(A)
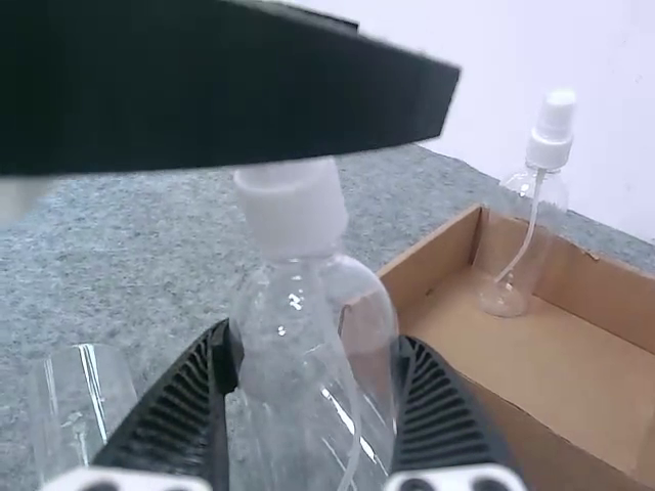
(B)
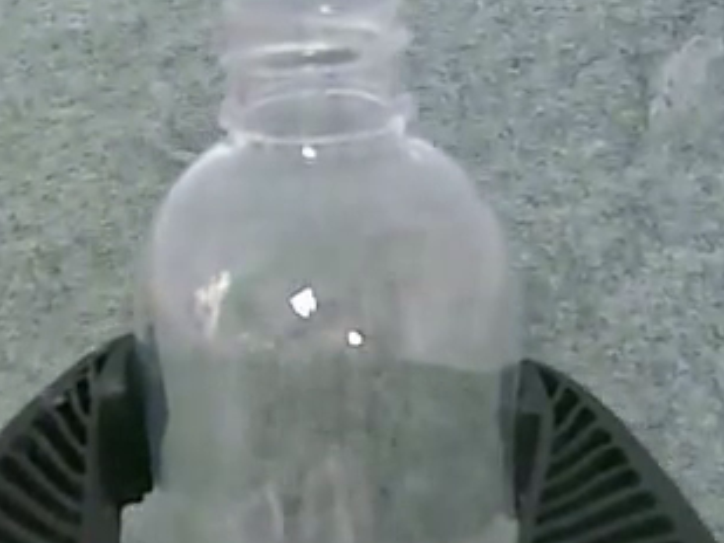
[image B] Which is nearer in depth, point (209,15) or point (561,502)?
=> Should be point (561,502).
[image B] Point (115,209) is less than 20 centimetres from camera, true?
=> nope
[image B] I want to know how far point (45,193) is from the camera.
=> I'd estimate 30.9 centimetres.
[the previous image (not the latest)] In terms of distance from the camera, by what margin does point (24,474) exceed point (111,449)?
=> 13.0 centimetres more distance.
